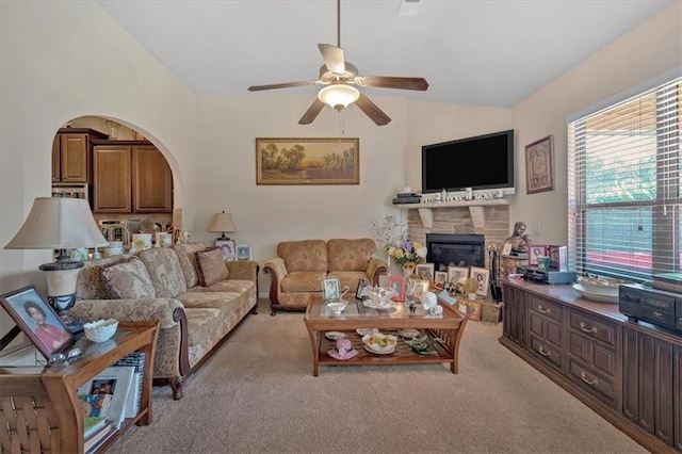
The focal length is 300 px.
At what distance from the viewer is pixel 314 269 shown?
14.9 feet

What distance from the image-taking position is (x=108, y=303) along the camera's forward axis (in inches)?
81.1

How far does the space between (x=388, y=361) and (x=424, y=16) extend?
331cm

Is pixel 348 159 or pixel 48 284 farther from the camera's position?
pixel 348 159

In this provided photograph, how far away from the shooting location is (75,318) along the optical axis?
1.98 metres

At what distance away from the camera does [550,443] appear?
1.68 m

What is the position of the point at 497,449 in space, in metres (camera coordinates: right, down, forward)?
(0.86, 1.23, 1.64)

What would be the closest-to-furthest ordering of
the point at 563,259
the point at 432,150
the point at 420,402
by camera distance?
the point at 420,402, the point at 563,259, the point at 432,150

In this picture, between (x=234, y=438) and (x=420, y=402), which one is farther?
(x=420, y=402)

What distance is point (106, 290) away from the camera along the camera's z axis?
2287 millimetres

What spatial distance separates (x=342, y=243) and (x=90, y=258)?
3054mm

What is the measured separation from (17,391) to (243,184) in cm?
386

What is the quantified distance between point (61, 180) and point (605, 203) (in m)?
6.50

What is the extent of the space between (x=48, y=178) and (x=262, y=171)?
9.19ft

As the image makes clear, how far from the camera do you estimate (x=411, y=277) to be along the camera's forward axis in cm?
345

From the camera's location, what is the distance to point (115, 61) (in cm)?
303

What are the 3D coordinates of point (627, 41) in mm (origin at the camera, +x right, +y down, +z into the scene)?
(2291, -1489, 2377)

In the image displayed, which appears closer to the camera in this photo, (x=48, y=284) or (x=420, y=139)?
(x=48, y=284)

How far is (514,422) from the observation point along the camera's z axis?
72.9 inches

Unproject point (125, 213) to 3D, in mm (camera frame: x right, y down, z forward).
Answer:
(-3268, -202, 4496)

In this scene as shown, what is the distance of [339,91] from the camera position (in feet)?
7.82

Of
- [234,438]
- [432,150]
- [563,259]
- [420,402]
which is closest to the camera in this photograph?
[234,438]

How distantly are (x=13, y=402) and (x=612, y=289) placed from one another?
357 cm
